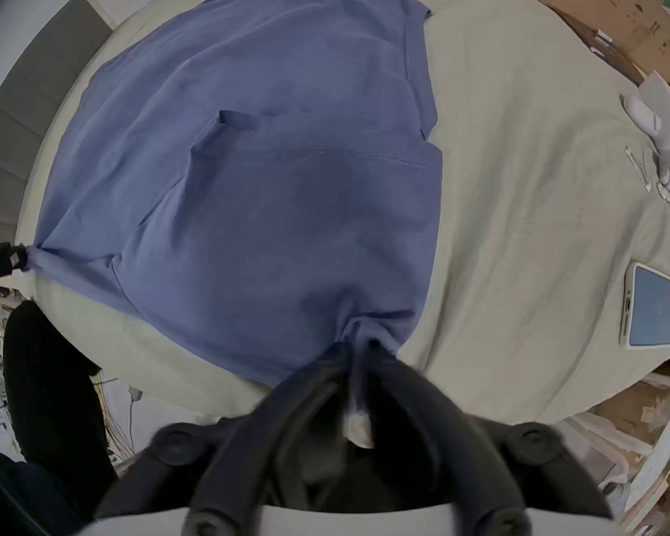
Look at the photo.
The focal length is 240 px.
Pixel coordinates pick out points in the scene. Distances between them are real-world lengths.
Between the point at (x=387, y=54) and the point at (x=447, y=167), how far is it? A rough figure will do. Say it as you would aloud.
eleven centimetres
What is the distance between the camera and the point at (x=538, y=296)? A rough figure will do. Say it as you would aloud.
eleven centimetres
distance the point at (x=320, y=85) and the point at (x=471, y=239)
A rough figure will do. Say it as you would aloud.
fifteen centimetres
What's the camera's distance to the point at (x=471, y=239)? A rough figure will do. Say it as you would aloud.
twelve centimetres
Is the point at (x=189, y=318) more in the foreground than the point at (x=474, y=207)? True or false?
false
